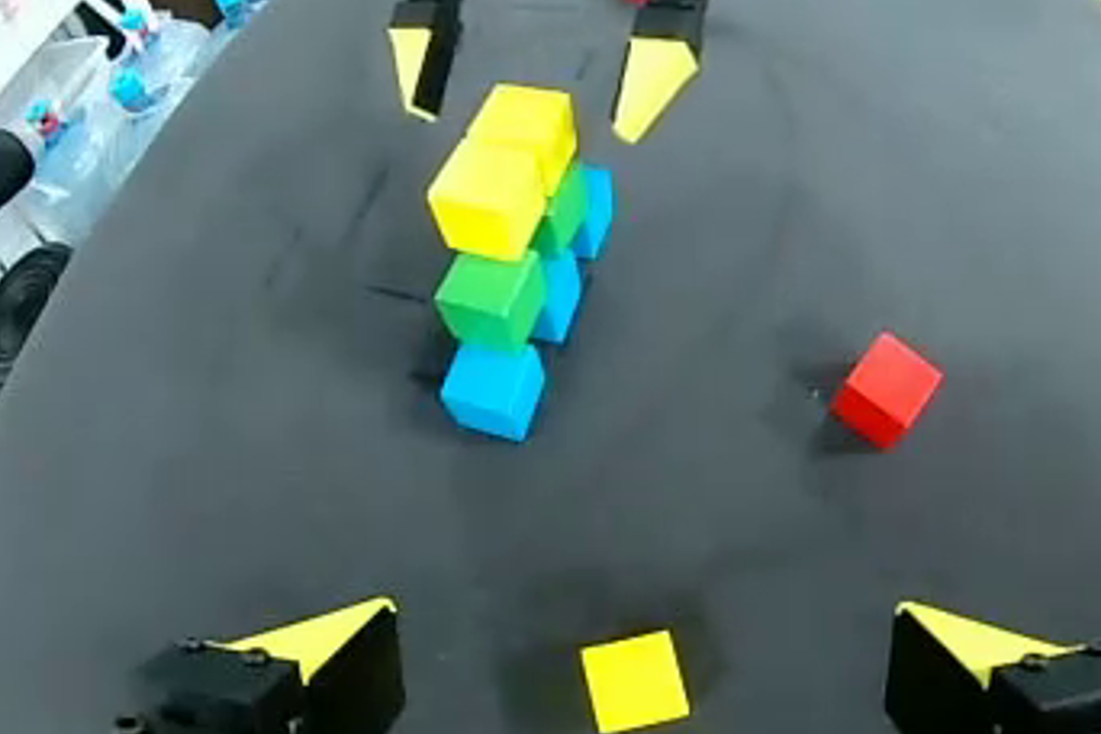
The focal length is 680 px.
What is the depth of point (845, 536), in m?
0.258
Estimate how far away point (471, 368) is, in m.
0.256
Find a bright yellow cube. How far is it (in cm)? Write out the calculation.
Position in the image: (487, 197)
Edges: (476, 252), (497, 144)
Size in pixels = sqrt((497 - 476)^2 + (252 - 144)^2) = 110 px
Real size ≈ 3.9 cm
Depth = focal length * real size / size in pixels = 680 * 3.9 / 110 = 24.1 cm
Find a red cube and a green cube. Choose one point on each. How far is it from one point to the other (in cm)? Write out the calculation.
Red cube: at (893, 381), depth ≈ 25.5 cm
Green cube: at (487, 301), depth ≈ 23.5 cm
Gap in the image plane ≈ 15.6 cm
Depth gap = 25.5 - 23.5 = 2.0 cm
Total distance = sqrt(gap in the image plane^2 + depth gap^2) = sqrt(15.6^2 + 2.0^2) = 15.7 cm
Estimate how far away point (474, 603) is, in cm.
24.7
